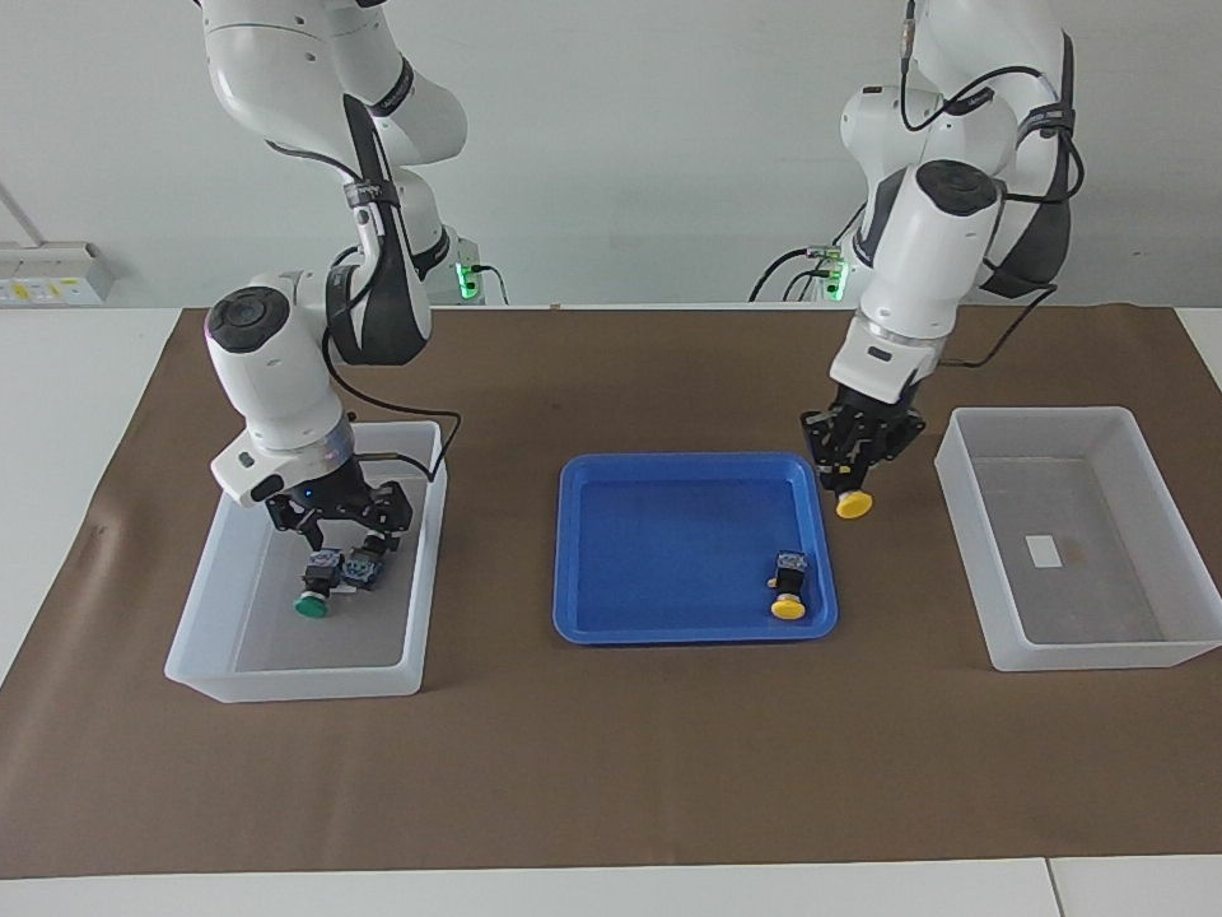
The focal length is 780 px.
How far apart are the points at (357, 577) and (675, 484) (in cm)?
41.4
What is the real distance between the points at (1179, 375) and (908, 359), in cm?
74.3
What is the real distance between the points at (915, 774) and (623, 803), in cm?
31.4
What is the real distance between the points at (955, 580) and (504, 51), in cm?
129.3
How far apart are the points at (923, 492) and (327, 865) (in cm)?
81.8
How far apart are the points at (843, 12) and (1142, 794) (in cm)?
139.0
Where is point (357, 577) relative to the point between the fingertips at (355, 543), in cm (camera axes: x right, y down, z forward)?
-0.4, 4.3, 1.4
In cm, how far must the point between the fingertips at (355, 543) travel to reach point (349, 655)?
12.9
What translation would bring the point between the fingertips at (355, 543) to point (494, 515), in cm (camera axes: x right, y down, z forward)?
14.4, -2.6, 9.3
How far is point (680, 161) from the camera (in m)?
1.76
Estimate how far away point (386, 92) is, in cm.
103.0
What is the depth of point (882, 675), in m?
0.90
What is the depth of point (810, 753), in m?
0.85
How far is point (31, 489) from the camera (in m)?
1.02
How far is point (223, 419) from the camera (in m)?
1.09
